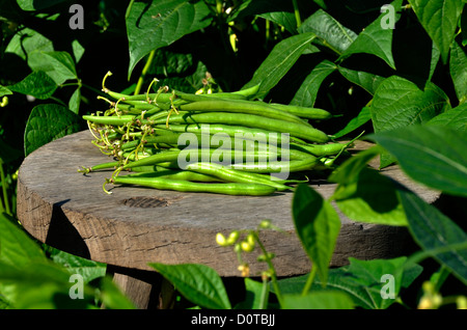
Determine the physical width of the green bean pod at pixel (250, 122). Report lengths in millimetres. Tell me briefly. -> Just about 11 millimetres.
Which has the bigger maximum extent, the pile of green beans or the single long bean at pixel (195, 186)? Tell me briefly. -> It's the pile of green beans.
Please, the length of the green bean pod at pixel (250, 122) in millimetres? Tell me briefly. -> About 145 millimetres, I think.
